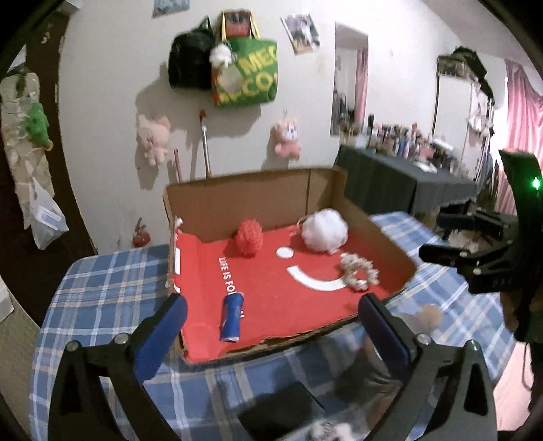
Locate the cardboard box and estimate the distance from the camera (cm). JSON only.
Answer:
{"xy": [238, 204], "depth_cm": 39.4}

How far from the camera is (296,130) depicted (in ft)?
3.61

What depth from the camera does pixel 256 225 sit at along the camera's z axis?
0.38 metres

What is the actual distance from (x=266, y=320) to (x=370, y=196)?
108.8 cm

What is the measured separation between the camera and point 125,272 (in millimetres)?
334

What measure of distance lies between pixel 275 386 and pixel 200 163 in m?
1.17

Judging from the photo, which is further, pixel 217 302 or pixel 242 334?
pixel 217 302

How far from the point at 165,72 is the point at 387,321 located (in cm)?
126.8

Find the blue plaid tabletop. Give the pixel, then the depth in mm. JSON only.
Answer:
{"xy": [109, 288], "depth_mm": 296}

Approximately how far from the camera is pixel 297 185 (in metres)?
0.42

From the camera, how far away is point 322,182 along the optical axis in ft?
1.42

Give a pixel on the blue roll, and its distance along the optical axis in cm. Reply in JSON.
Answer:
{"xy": [231, 316], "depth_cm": 26.2}

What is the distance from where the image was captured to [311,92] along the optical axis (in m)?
1.04

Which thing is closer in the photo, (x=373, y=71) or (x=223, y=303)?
(x=223, y=303)

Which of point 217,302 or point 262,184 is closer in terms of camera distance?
point 217,302

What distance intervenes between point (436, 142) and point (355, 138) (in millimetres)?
970

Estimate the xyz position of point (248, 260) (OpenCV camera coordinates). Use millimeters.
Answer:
(-43, 45, 377)

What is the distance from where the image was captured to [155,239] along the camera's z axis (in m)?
1.27

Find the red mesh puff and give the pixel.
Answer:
(249, 236)

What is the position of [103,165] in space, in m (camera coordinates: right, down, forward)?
(-1.002, -0.414, 0.879)

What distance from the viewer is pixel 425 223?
1.28m
